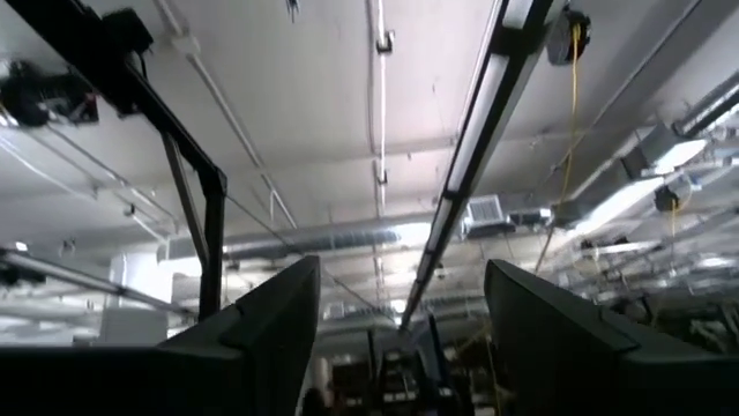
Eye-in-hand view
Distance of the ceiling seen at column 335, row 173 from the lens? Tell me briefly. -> 3.53 metres, roughly.
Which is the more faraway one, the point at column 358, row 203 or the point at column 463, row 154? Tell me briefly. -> The point at column 358, row 203 is the farther one.
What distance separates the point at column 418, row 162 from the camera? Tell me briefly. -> Roughly 3.51 metres from the viewpoint.
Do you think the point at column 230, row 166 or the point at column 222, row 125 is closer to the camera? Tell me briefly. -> The nearer one is the point at column 222, row 125.
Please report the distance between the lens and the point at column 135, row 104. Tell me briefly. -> Roughly 0.62 metres.
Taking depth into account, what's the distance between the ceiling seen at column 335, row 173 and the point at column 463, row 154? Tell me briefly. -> Looks like 1.73 metres.
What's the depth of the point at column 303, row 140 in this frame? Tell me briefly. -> Around 3.03 metres.
